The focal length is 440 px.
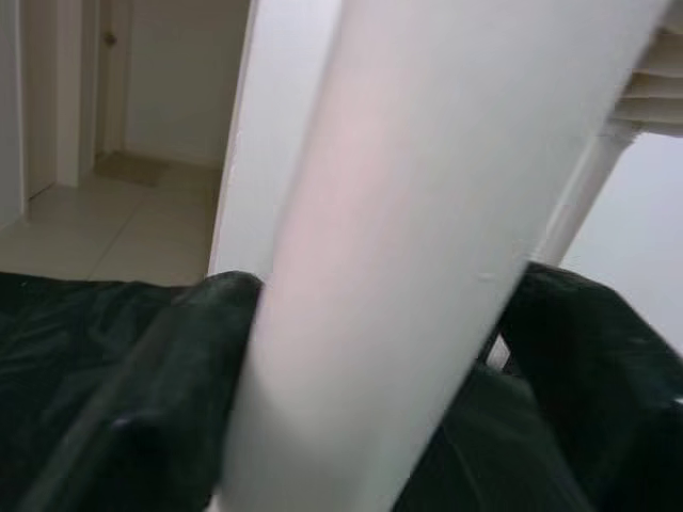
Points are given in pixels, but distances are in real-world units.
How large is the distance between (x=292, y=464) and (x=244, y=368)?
0.02 m

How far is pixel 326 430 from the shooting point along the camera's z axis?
0.07 metres

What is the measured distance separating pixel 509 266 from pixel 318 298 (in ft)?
0.09

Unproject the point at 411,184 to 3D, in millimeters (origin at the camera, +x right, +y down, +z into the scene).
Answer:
(8, -9, 56)

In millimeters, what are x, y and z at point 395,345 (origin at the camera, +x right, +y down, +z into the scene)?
(7, 13, 63)

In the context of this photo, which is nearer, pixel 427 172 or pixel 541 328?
pixel 427 172

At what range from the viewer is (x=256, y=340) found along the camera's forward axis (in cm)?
7.0

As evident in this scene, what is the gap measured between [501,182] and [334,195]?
0.02 meters

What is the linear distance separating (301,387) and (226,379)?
0.01 meters

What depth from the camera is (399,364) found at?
0.212ft

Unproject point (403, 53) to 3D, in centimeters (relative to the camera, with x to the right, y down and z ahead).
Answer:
(0.7, -2.5, 5.3)

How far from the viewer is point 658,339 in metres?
0.06

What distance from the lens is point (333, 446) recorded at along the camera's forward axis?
6.9cm

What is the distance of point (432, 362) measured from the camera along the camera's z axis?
2.60 inches

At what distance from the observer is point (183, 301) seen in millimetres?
76

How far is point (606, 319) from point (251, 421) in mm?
58

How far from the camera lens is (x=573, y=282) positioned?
0.242 feet

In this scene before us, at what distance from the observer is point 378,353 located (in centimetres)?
6.3
